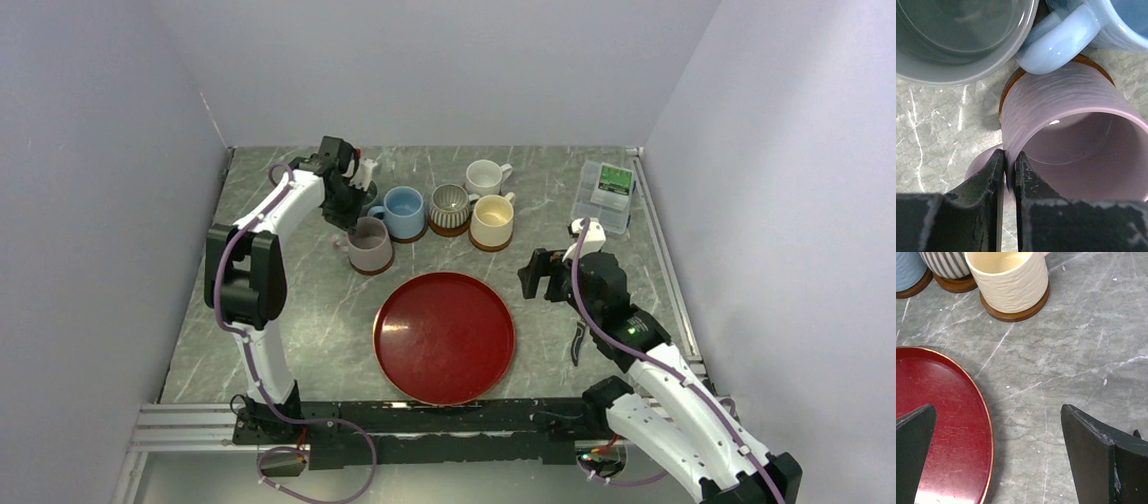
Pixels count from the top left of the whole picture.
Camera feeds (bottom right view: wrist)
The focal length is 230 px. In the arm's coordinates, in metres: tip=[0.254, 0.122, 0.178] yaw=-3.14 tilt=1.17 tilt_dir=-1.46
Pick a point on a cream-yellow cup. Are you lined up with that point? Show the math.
Cream-yellow cup: at (1008, 276)
Spot straight below the gripper: (1034, 429)
Offset right in the picture ~ -0.012 m
Offset up in the picture ~ 0.167 m
Picture right, in the arm's axes = (cos(yaw), sin(yaw)) = (cos(-3.14), sin(-3.14)) = (-1.000, -0.002)
Picture up, in the arm's axes = (-sin(yaw), cos(yaw)) = (0.002, -1.000)
Move = offset right * picture right + offset up * picture up = -0.012 * (-1.000, -0.002) + 0.167 * (0.002, -1.000) = (0.012, -0.167) m
New position = tip + move = (0.254, 0.122) + (0.012, -0.167) = (0.266, -0.045) m
Length of the move = sqrt(0.012**2 + (-0.167)**2) = 0.167 m
Lined up (within 0.02 m)? 0.167 >= 0.02, so no
